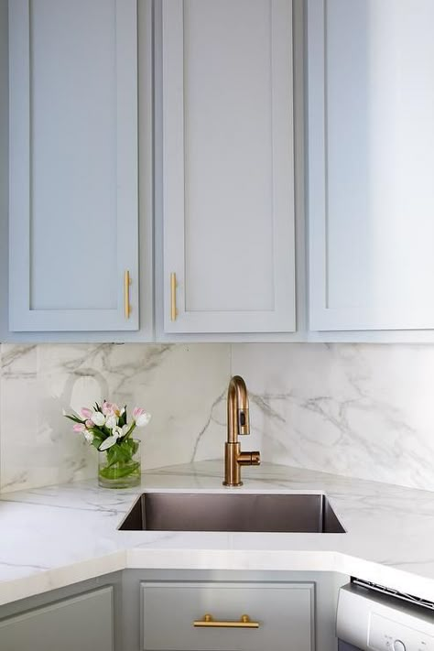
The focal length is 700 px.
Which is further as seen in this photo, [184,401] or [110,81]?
[184,401]

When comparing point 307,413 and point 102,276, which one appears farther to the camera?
point 307,413

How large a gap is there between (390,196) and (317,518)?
0.90m

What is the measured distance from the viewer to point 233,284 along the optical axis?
6.12 ft

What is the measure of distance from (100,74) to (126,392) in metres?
0.96

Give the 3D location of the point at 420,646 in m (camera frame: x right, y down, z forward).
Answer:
(0.37, 0.59, 1.28)

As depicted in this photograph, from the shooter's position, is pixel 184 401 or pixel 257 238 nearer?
pixel 257 238

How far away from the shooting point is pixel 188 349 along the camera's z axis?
2404 millimetres

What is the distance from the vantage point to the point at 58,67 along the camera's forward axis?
1879 millimetres

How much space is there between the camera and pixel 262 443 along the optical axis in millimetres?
2418

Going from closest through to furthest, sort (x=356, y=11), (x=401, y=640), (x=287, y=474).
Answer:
(x=401, y=640) < (x=356, y=11) < (x=287, y=474)

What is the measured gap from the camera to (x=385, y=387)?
2.06 meters

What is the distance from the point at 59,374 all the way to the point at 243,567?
90cm

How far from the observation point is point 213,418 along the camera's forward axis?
2.47 metres

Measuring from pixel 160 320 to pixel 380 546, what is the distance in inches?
31.3

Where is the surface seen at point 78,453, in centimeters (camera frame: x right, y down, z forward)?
(-42, 39, 215)

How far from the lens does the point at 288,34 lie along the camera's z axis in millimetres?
1887

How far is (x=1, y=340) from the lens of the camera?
1907mm

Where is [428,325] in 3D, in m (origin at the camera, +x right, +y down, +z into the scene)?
(0.49, 0.00, 1.62)

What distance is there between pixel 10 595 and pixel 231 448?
2.84 feet

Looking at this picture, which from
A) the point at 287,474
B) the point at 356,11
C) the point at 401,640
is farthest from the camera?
the point at 287,474

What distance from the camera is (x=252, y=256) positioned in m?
1.87

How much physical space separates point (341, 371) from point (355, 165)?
0.69 m
